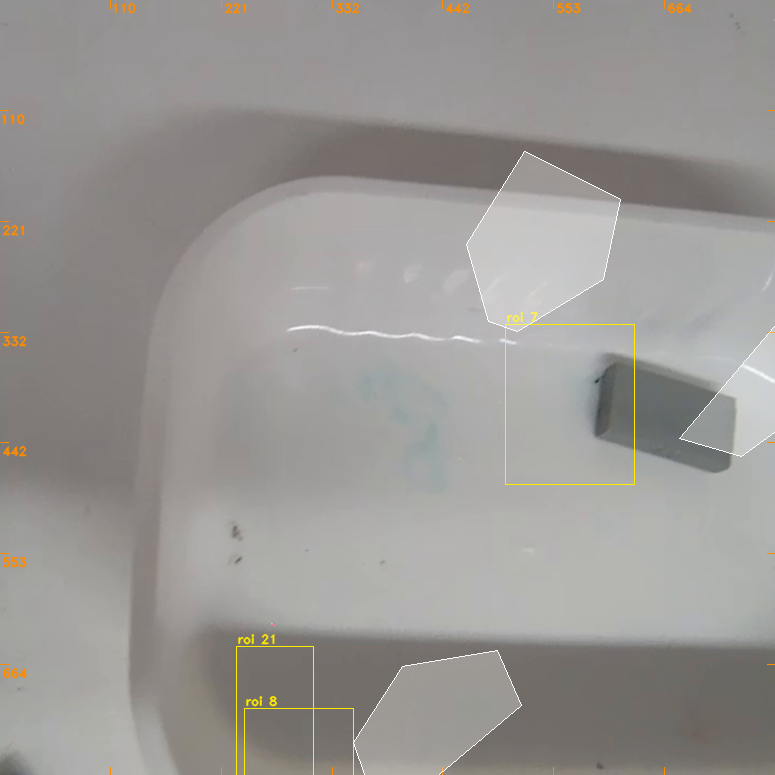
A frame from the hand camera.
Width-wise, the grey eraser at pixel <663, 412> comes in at 3 cm.
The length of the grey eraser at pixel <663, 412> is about 5 cm.
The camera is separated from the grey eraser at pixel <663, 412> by 25 cm.
